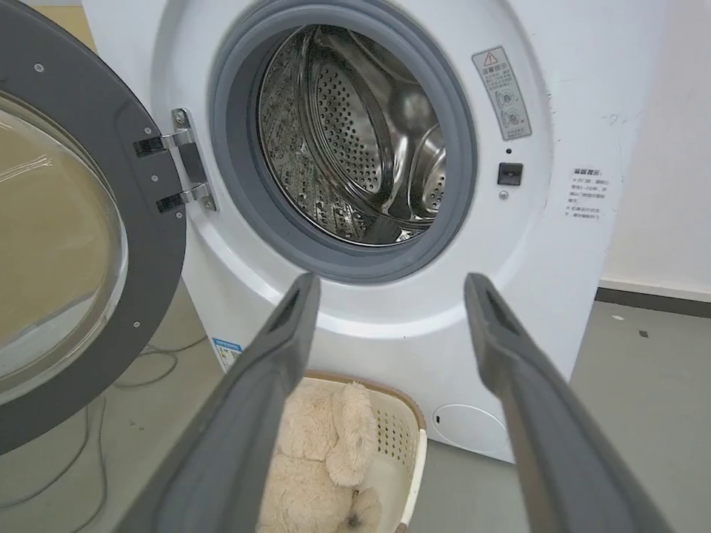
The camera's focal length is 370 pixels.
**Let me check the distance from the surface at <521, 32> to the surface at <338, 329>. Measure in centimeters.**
41.9cm

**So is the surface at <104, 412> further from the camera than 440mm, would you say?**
yes

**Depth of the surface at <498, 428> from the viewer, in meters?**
0.511m

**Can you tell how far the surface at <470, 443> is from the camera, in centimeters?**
55.6cm

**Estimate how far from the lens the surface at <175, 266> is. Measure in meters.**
0.538m

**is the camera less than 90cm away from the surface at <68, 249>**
yes

